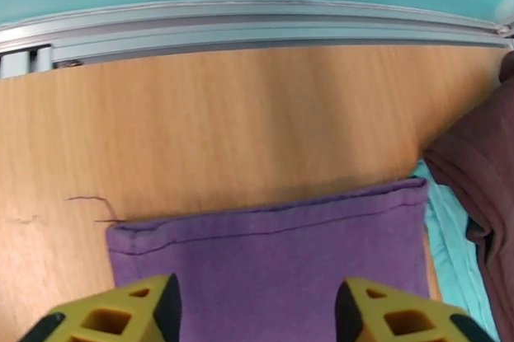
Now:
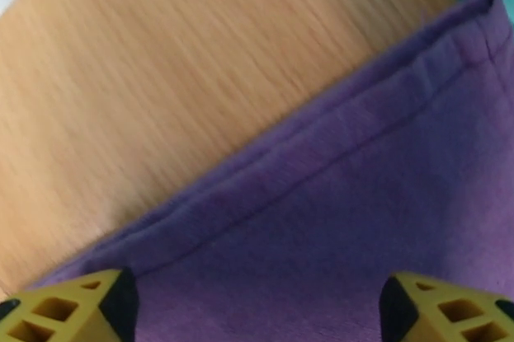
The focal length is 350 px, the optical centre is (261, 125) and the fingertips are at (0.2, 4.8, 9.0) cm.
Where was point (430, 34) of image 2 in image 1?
[393, 186]
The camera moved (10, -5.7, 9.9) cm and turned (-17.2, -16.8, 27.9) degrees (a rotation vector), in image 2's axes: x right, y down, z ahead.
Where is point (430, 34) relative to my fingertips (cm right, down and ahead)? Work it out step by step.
In image 1: (393, 186)
Lens distortion: small
Corrected for the turn = (393, 186) rotated by (17.2, 16.8, -27.9) degrees = (520, -27)
Disparity in x = 520 - 430 = 90 px
Pixels from centre = 520 - 261 = 259 px
Depth = (focal length * move right - pixels from centre * move ahead) / disparity = (350 * 10 - 259 * 9.9) / 90 = (3500 - 2564.1) / 90 = 935.9 / 90 = 10.4 cm
Right of the camera ~ 5.7 cm
Down from the camera ~ -3.1 cm
Offset = (right, down, depth) - fingertips = (5.7, -3.1, 10.4) - (0.2, 4.8, 9.0) = (5.5, -7.9, 1.4) cm
Between the fingers? no
